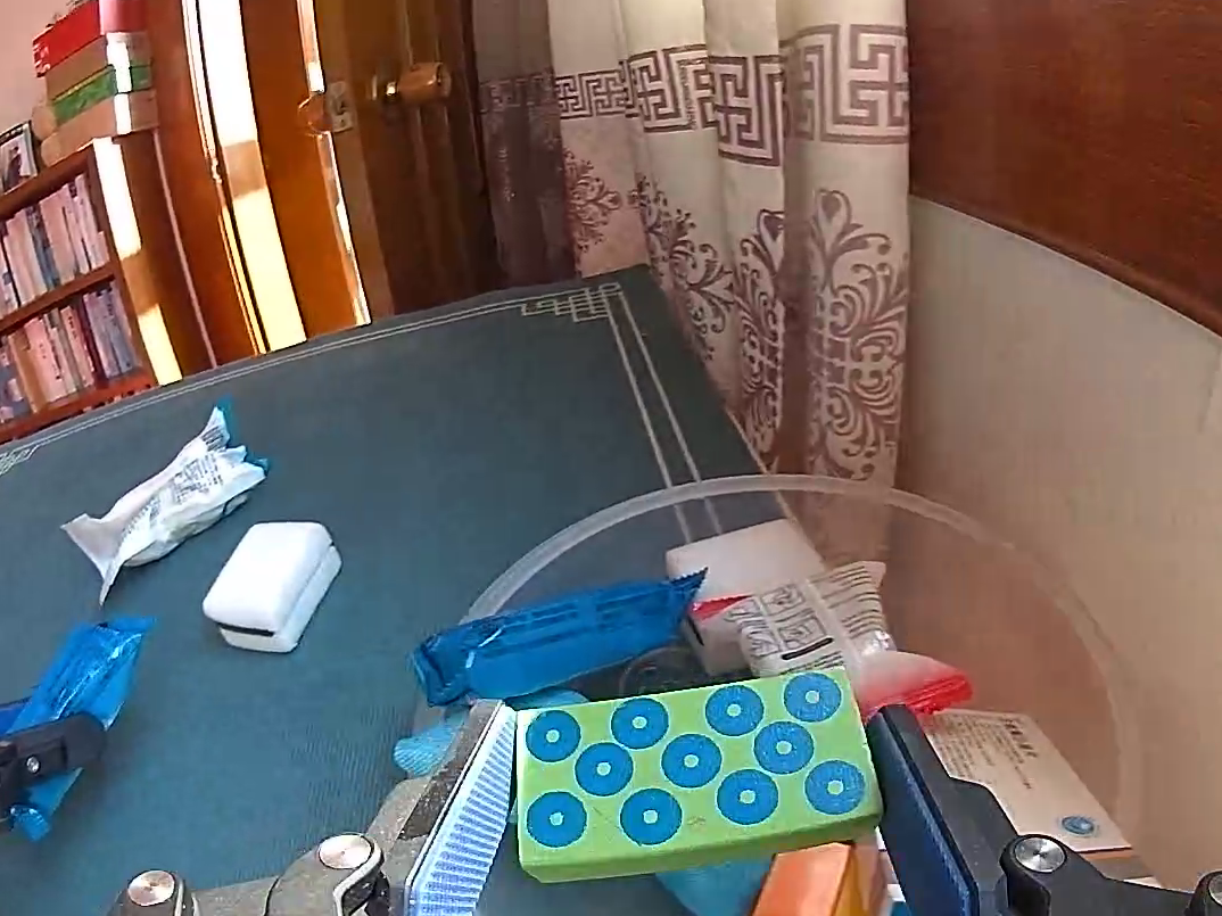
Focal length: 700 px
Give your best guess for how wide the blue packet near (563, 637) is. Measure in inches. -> About 1.0 in.
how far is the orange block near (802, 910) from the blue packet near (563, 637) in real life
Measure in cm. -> About 10.0 cm.
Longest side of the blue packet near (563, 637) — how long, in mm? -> About 91 mm.
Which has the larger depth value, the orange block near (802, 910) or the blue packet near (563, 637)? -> The blue packet.
